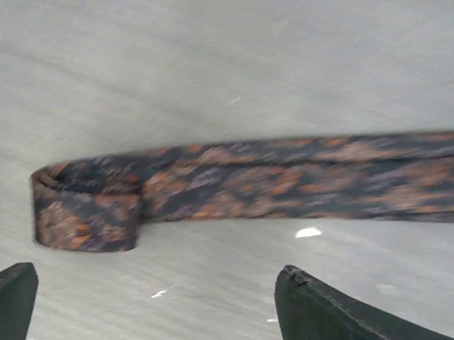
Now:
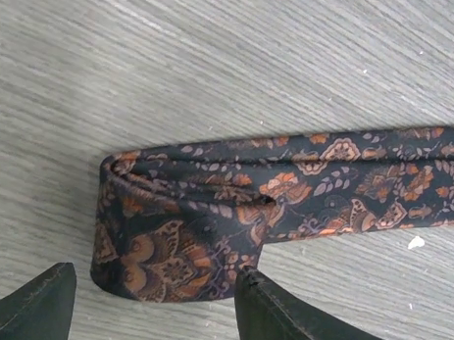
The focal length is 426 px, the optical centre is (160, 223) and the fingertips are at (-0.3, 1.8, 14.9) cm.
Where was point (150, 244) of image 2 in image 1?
[48, 215]
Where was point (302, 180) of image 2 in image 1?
[177, 178]
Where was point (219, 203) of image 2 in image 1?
[84, 192]
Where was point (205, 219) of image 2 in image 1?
[74, 201]
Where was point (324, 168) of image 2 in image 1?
[194, 169]
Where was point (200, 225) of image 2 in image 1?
[72, 205]
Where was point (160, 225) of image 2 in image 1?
[50, 204]
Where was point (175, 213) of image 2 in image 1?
[56, 197]
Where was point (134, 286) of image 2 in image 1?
[46, 239]
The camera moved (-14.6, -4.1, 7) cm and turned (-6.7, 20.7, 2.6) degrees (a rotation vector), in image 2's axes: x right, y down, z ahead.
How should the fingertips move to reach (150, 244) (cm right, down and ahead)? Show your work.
Same point in image 1: (48, 215)
Lens distortion: small
Corrected for the turn = (48, 215) rotated by (6.7, -20.7, -2.6) degrees = (-147, 168)
Parallax in x = -147 - 150 = -297 px
Pixels from centre = -147 - 160 = -307 px
Depth = (focal length * move right - pixels from centre * move ahead) / parallax = (426 * (-14.6) - (-307) * 7) / (-297) = (-6219.6 - (-2149)) / (-297) = -4070.6 / (-297) = 13.7 cm
Right of the camera = (x - centre x) * depth / focal length = (150 - 160) * 13.7 / 426 = -0.3 cm
Down from the camera = (y - centre y) * depth / focal length = (244 - 223) * 13.7 / 426 = 0.7 cm
From the fingertips = (right, down, depth) - fingertips = (-0.3, 0.7, 13.7) - (-0.3, 1.8, 14.9) = (0.0, -1.1, -1.2) cm
Would closing now pinch that exact spot? maybe
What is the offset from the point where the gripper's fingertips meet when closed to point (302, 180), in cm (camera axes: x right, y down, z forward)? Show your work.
Same point in image 1: (177, 178)
Lens distortion: small
Corrected for the turn = (177, 178) rotated by (6.7, -20.7, -2.6) degrees = (13, 125)
Parallax in x = 13 - 302 = -289 px
Pixels from centre = 13 - 160 = -147 px
Depth = (focal length * move right - pixels from centre * move ahead) / parallax = (426 * (-14.6) - (-147) * 7) / (-289) = (-6219.6 - (-1029)) / (-289) = -5190.6 / (-289) = 18.0 cm
Right of the camera = (x - centre x) * depth / focal length = (302 - 160) * 18.0 / 426 = 6.0 cm
Down from the camera = (y - centre y) * depth / focal length = (180 - 223) * 18.0 / 426 = -1.8 cm
From the fingertips = (right, down, depth) - fingertips = (6.0, -1.8, 18.0) - (-0.3, 1.8, 14.9) = (6.3, -3.6, 3.1) cm
Would closing now pinch that exact spot? no
